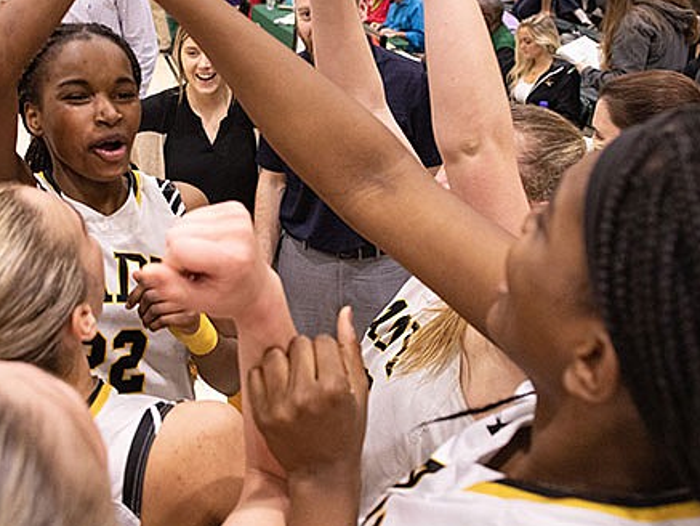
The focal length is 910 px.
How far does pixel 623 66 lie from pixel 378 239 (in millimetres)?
4069

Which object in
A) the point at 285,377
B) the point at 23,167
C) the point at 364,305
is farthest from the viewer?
the point at 364,305

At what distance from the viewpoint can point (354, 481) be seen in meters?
1.05

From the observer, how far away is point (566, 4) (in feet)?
26.3

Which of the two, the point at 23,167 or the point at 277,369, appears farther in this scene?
the point at 23,167

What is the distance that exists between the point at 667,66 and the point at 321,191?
4177 mm

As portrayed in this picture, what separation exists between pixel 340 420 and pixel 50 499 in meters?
0.40

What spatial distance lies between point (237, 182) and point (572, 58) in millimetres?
3140

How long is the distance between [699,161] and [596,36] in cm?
697

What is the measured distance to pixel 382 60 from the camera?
289 centimetres

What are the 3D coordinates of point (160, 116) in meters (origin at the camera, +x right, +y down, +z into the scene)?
(-0.69, -0.53, 3.22)

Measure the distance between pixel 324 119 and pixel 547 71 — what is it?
158 inches

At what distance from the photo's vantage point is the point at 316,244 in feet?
9.23

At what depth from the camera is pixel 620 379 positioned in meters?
0.81

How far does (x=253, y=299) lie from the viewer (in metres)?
1.07

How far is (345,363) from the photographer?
1032 mm

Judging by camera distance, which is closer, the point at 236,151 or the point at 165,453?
the point at 165,453

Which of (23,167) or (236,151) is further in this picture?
(236,151)

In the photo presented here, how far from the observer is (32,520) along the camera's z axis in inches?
25.5

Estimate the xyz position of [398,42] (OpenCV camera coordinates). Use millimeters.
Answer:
(343, -1577, 6422)

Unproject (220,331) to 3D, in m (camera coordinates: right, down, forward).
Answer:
(-0.26, 0.13, 1.79)

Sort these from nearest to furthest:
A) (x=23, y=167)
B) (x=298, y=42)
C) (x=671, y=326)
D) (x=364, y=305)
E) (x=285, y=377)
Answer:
(x=671, y=326) < (x=285, y=377) < (x=23, y=167) < (x=364, y=305) < (x=298, y=42)

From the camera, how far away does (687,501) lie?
83cm
